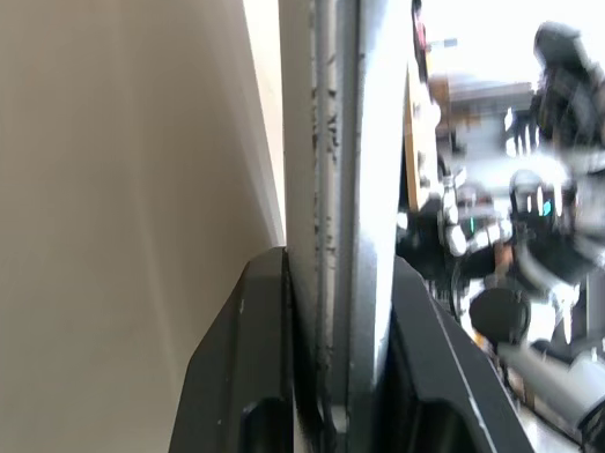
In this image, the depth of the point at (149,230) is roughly 0.11 metres.
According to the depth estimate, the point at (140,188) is 0.11 metres from the camera.
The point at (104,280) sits 0.10 metres from the camera.
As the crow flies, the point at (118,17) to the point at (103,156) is 0.04 metres.
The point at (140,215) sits 0.11 metres from the camera.
